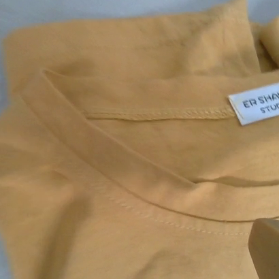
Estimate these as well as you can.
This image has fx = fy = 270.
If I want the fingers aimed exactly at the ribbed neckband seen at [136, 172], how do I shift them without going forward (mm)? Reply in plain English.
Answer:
To point right at the ribbed neckband seen at [136, 172], I need to shift 9 millimeters right and 6 millimeters up.
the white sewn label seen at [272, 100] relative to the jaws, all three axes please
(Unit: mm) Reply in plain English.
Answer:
Getting the fingertips onto the white sewn label seen at [272, 100] requires moving 79 millimeters right, 30 millimeters up and 57 millimeters forward.
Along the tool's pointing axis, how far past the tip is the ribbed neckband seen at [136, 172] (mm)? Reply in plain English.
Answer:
The approach-axis offset between the TCP and the ribbed neckband seen at [136, 172] is 30 millimeters.
